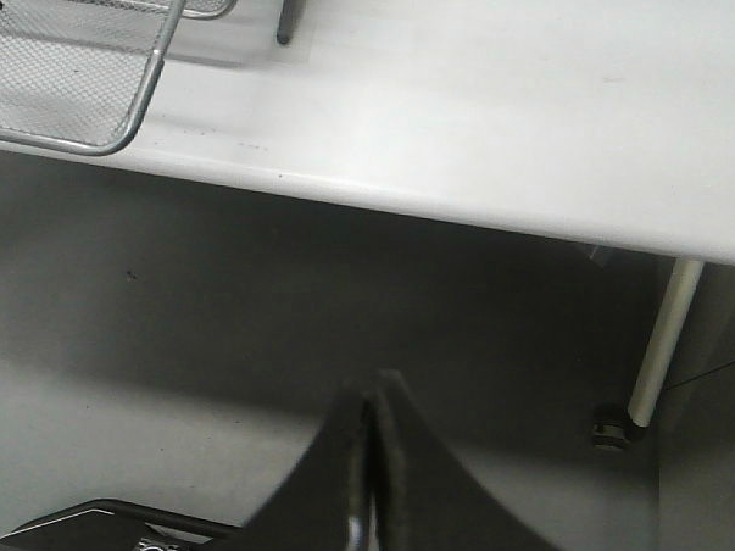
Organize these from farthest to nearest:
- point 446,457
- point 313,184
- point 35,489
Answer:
point 35,489
point 313,184
point 446,457

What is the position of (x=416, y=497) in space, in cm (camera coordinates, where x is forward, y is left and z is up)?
(7.3, -0.6, -2.6)

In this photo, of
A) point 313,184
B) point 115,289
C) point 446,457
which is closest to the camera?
point 446,457

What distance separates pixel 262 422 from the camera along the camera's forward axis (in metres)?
1.060

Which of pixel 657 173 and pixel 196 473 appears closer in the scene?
pixel 657 173

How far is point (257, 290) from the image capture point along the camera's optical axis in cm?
114.3

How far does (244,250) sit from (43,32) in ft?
2.409

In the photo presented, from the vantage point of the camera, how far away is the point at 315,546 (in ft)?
0.207

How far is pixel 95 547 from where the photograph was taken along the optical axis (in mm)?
856

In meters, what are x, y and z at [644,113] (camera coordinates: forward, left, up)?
(0.427, -0.196, 0.115)

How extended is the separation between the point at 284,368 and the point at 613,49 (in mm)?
801

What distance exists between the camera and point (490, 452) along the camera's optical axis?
1025 mm

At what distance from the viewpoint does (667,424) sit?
95.1 centimetres

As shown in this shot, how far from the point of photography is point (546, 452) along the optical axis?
102.4 centimetres

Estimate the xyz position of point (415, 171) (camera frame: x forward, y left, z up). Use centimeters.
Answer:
(40.9, -3.3, 7.1)

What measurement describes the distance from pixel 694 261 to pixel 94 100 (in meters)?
0.432

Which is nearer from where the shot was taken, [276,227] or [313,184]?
[313,184]

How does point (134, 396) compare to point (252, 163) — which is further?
point (134, 396)

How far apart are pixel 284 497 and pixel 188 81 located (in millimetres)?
414

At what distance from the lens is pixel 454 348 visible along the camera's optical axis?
3.581 feet

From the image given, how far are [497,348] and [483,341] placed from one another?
0.028 meters

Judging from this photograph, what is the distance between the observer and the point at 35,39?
445mm

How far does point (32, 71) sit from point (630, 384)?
3.280 feet
